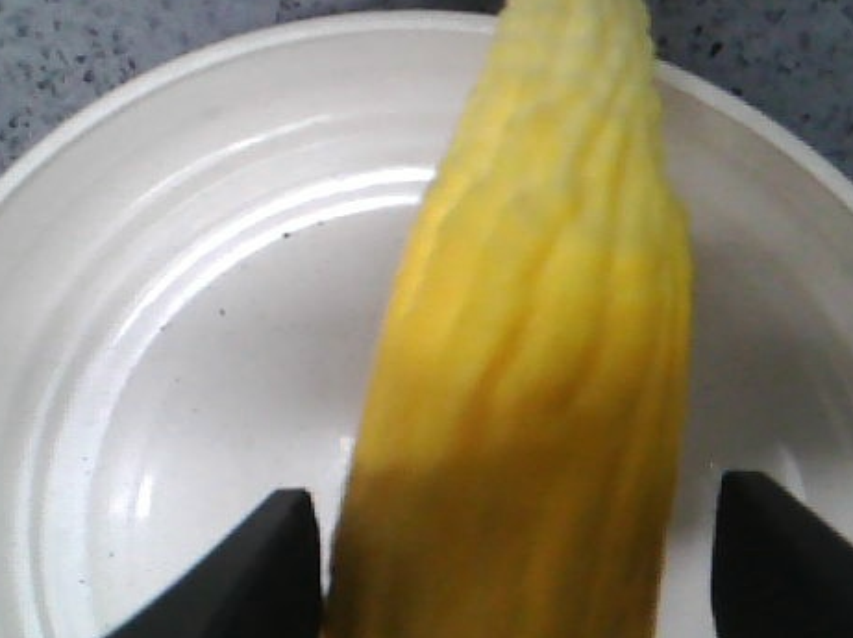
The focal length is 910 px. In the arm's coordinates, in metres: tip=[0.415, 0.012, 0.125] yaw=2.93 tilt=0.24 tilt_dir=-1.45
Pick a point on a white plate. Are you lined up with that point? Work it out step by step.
White plate: pixel (169, 280)
Spot straight below the gripper: (518, 543)
Offset right in the image ~ -0.065 m
Offset up in the image ~ 0.028 m
Image right, in the arm's axes = (cos(yaw), sin(yaw)) = (cos(2.93), sin(2.93)) = (-0.978, 0.210)
Image up, in the arm's axes = (-sin(yaw), cos(yaw)) = (-0.210, -0.978)
Move = offset right * image right + offset up * image up = -0.065 * (-0.978, 0.210) + 0.028 * (-0.210, -0.978) = (0.058, -0.041) m
New position = tip + move = (0.415, 0.012) + (0.058, -0.041) = (0.473, -0.029) m
Length of the move = sqrt(0.058**2 + (-0.041)**2) = 0.071 m
Lined up (within 0.02 m)? 0.071 >= 0.02, so no
